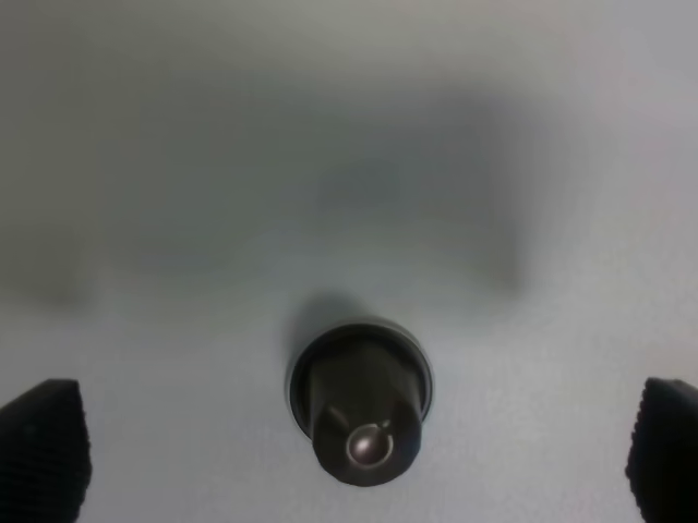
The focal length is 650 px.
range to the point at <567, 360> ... 6.3 in.
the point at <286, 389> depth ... 6.3 in.
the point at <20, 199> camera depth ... 5.9 in.
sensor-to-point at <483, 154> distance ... 5.9 in.
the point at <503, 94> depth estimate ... 5.8 in.
